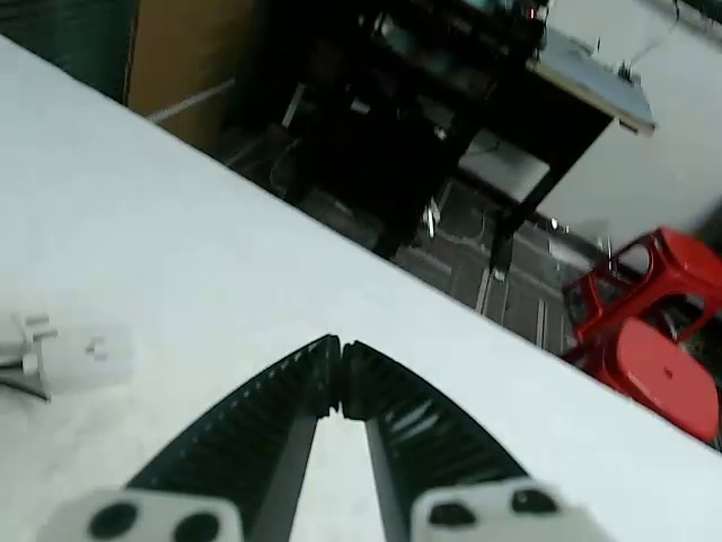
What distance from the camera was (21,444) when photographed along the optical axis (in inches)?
10.39

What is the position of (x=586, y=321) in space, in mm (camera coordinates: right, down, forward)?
(806, 188, 1927)

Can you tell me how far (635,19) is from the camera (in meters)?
1.73

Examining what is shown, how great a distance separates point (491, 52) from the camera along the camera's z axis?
1248 mm

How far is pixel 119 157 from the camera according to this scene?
444mm

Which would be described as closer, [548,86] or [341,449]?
[341,449]

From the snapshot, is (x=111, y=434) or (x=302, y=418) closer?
(x=302, y=418)

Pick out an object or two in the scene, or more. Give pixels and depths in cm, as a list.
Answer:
- small white connector [76,352]: 31.0 cm

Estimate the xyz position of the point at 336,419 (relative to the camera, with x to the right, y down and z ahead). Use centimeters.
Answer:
(-2.5, 10.3, 35.6)

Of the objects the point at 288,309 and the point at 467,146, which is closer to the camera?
the point at 288,309

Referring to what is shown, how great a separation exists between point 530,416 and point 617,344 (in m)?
0.87

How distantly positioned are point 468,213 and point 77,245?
75.07 inches

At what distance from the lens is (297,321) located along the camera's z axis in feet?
1.32

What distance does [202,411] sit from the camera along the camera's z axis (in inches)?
12.53

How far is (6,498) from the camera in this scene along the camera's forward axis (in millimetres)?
245

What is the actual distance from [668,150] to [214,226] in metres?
2.00

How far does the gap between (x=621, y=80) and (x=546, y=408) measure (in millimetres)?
1594

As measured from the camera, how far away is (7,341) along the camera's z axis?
0.30 meters
